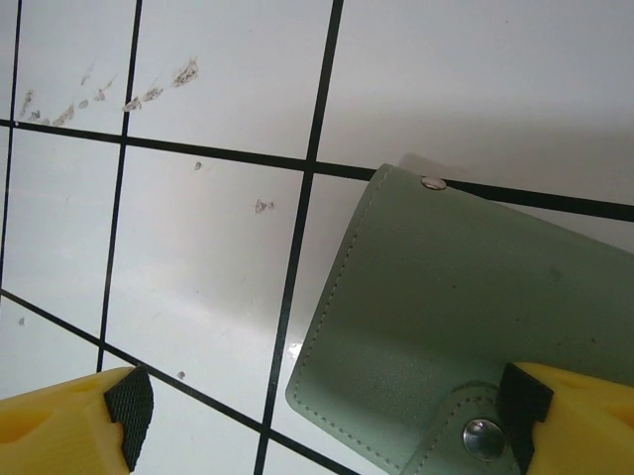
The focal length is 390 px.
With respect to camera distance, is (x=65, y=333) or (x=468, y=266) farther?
(x=65, y=333)

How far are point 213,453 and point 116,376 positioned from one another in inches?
3.74

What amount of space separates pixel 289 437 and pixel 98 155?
15.5 centimetres

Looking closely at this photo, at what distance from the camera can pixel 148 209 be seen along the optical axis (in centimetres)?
17.3

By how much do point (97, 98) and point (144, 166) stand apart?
0.048 meters

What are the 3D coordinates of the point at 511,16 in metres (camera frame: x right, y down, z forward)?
(0.053, -0.061, 0.105)

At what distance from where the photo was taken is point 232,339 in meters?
0.153

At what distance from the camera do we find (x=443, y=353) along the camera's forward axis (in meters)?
0.094

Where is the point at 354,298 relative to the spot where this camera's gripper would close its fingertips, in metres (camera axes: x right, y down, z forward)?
(0.008, -0.020, 0.010)

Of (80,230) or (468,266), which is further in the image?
(80,230)

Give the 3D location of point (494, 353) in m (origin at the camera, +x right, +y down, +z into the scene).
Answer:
(0.041, 0.026, 0.090)

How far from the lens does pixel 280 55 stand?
0.456 ft

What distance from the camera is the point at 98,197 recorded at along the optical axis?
18.9 cm

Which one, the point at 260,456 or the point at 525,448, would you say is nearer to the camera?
the point at 525,448

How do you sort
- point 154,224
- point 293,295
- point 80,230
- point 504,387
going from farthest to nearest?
point 80,230
point 154,224
point 293,295
point 504,387

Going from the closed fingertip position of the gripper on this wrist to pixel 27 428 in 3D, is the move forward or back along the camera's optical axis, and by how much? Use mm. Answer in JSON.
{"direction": "back", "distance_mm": 21}

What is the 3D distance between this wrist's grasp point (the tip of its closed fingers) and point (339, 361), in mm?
13

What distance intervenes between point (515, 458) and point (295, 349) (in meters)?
0.075

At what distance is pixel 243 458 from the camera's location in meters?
0.151

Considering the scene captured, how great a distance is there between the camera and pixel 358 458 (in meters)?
0.128

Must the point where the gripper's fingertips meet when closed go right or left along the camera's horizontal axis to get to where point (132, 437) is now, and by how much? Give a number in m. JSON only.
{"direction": "left", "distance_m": 0.043}

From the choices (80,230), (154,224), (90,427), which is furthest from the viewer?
(80,230)

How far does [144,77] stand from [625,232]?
184mm

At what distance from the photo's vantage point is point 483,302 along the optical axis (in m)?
0.091

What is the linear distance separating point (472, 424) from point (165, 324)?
129 millimetres

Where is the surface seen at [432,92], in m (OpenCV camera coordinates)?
(0.034, -0.044, 0.115)

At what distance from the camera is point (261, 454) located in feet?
0.484
